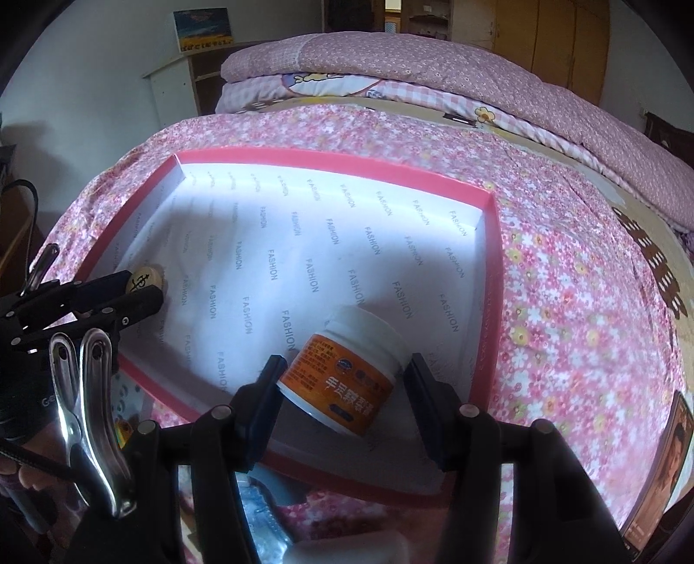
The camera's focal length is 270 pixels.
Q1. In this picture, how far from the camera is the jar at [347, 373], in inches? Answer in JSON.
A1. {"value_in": 3.6}

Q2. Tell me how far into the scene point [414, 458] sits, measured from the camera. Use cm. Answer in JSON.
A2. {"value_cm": 10.2}

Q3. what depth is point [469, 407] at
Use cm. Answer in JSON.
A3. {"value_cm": 7.4}

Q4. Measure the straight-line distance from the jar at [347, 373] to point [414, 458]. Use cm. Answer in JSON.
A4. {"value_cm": 5.7}

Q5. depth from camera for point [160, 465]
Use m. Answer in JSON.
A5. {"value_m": 0.049}

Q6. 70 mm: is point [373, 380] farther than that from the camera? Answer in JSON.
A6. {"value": true}

